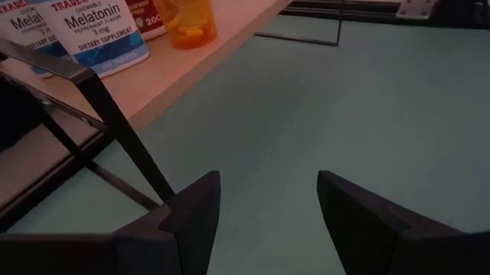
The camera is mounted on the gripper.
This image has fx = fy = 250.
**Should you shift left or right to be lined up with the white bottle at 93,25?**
Left.

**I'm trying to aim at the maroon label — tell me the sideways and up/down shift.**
Left 9.4 centimetres, up 8.2 centimetres.

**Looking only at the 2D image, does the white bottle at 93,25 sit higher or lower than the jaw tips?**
Higher.

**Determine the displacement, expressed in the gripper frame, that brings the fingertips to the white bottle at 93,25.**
Left 10.9 centimetres, up 7.1 centimetres, forward 7.5 centimetres.

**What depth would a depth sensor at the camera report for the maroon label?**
19.8 centimetres.

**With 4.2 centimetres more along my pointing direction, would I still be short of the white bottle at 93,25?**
Yes.

